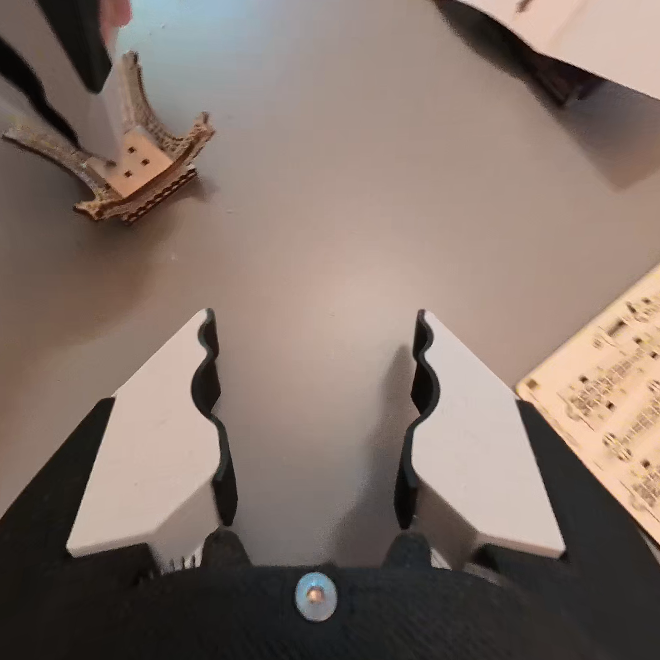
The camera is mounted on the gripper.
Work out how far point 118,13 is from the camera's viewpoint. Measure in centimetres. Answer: 14.4 cm.
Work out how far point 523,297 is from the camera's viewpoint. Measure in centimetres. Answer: 18.0 cm.
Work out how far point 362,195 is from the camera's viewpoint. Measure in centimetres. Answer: 19.8 cm.
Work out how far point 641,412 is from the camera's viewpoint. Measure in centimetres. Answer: 16.0 cm.
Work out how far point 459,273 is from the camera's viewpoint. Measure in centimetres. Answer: 18.4 cm.
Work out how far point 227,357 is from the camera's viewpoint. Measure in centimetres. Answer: 16.5 cm.
